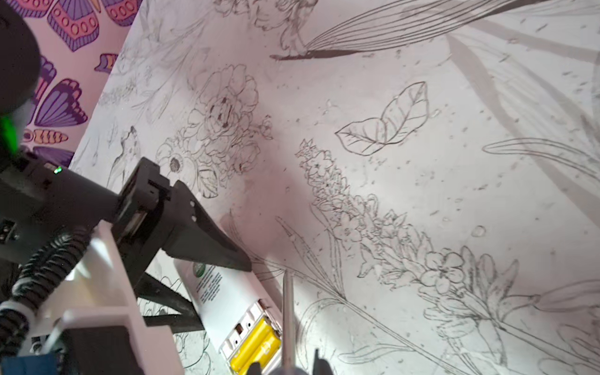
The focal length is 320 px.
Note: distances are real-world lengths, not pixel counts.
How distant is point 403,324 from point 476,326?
3.6 cm

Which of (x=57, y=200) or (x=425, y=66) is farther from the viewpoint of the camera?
(x=425, y=66)

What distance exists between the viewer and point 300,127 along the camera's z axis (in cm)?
26.1

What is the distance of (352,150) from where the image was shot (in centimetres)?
22.6

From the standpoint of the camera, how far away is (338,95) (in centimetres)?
24.6

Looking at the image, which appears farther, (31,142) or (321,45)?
(31,142)

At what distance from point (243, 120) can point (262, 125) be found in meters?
0.03

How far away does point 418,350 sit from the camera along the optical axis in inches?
6.69

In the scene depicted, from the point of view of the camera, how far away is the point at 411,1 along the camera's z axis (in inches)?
9.03

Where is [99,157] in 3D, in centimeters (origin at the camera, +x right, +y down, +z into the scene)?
(-32.1, -4.5, 49.7)

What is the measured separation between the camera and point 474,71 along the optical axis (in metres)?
0.19

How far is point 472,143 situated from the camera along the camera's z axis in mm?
182

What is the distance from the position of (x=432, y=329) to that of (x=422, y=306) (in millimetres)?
12

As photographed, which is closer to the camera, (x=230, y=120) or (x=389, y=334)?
(x=389, y=334)

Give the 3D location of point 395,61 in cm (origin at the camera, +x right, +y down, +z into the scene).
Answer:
(6.5, -8.0, 22.4)

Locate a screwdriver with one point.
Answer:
[288, 310]

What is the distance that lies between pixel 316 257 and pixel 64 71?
0.62 meters

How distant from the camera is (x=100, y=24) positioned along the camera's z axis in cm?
57.9
